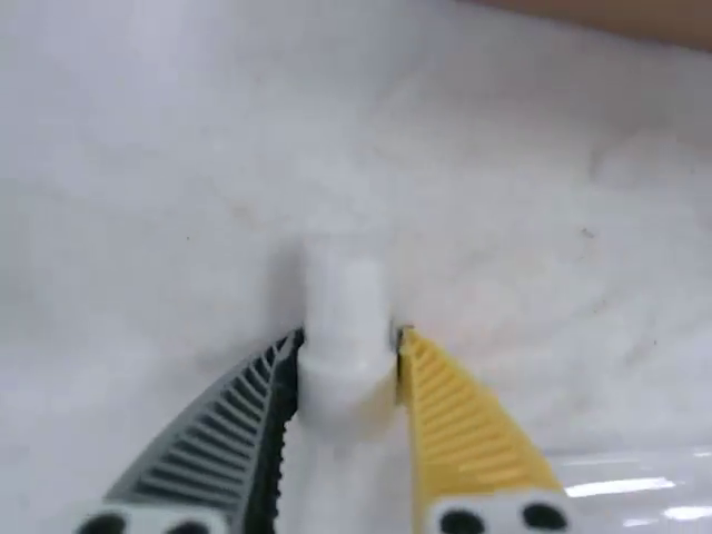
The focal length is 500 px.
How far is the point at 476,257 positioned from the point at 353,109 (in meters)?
0.049

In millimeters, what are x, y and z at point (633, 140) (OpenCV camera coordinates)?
(66, -31, 122)

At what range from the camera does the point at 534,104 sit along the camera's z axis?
11.9 centimetres

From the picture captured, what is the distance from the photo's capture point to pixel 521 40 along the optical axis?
0.376 ft

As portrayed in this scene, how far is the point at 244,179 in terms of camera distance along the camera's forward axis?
0.125m

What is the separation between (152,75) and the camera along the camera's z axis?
11.6cm

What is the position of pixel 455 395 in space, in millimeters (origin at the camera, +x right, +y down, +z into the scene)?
(20, 27, 105)

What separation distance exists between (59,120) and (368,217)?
0.252ft

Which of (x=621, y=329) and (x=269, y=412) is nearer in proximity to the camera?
(x=269, y=412)

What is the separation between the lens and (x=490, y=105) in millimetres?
119

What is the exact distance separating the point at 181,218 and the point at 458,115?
73mm

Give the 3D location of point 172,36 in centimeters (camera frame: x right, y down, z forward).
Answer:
(-4.2, -5.3, 11.4)

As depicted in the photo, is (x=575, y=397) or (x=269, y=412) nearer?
(x=269, y=412)

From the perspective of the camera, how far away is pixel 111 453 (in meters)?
0.144

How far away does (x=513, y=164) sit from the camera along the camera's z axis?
12.4 cm

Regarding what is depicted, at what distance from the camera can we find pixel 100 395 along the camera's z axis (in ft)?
0.463

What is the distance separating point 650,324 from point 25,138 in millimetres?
165

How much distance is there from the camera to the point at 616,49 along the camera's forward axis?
11.5cm

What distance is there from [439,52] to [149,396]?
0.119m
